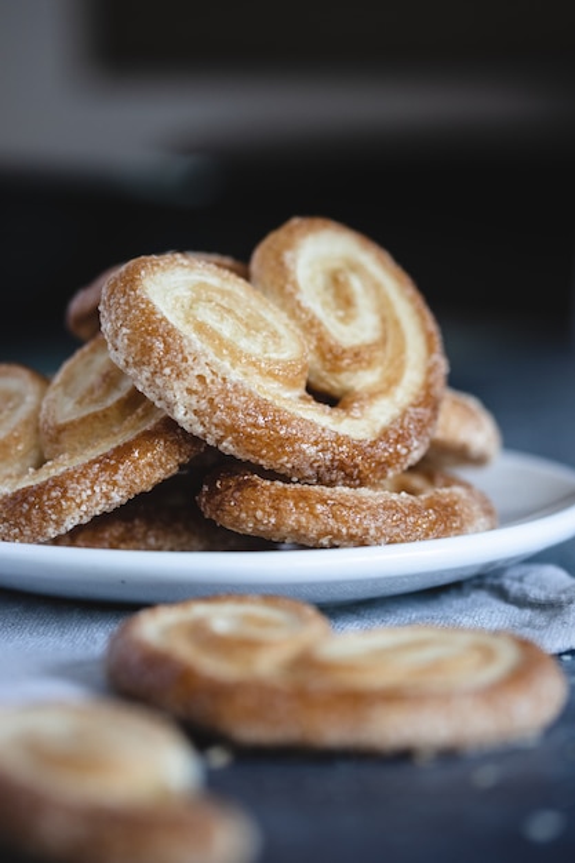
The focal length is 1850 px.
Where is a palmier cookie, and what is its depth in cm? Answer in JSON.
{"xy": [335, 678], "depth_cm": 32.0}
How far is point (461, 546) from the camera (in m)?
0.406
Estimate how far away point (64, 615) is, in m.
0.415
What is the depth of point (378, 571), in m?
0.394
